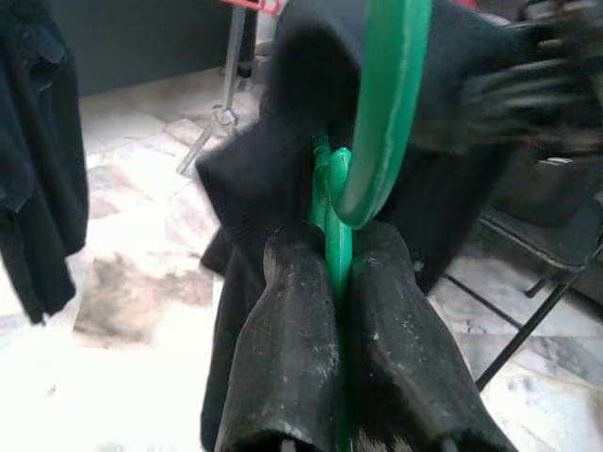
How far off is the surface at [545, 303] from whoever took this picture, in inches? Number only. 31.1
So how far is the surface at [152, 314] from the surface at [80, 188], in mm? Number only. 321
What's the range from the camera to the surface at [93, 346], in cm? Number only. 77.5
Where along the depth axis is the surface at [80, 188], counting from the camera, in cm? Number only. 68.2
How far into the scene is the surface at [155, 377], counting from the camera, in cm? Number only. 76.0
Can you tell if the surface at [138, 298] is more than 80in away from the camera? Nope
